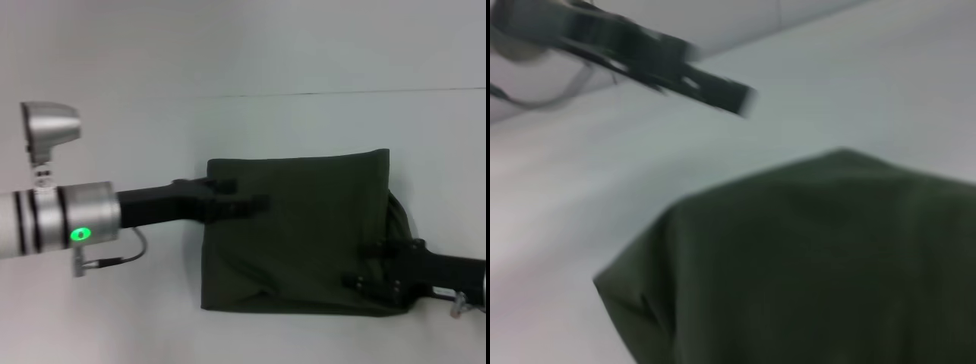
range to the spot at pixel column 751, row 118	54.7 centimetres
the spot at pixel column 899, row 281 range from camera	27.0 centimetres
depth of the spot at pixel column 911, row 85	55.0 centimetres
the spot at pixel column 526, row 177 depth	50.9 centimetres
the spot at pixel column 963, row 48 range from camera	64.6 centimetres
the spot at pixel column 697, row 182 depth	42.9 centimetres
